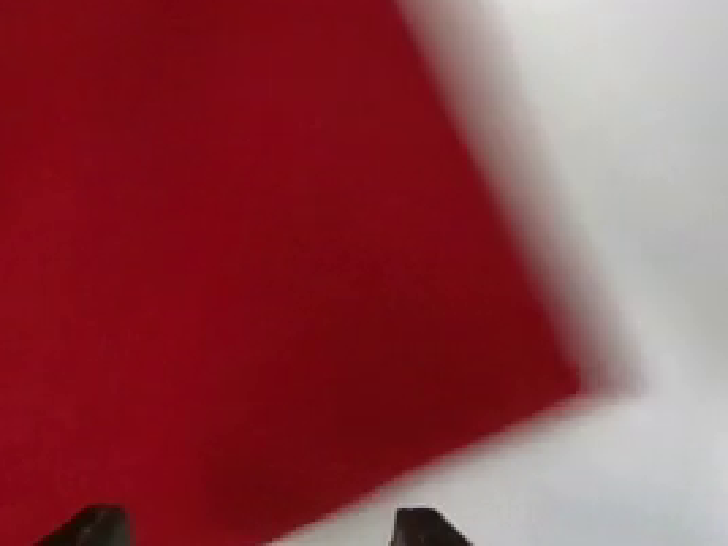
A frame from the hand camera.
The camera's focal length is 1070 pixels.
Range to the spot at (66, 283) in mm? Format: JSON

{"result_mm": 196}

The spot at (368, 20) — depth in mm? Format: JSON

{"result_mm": 192}

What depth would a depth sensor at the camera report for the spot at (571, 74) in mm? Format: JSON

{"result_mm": 192}

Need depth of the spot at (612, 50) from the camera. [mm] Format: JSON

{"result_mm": 192}

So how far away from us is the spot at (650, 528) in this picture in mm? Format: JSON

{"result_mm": 204}

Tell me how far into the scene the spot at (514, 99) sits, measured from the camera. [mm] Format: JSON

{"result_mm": 193}

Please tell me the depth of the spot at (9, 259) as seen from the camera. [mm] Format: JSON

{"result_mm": 196}

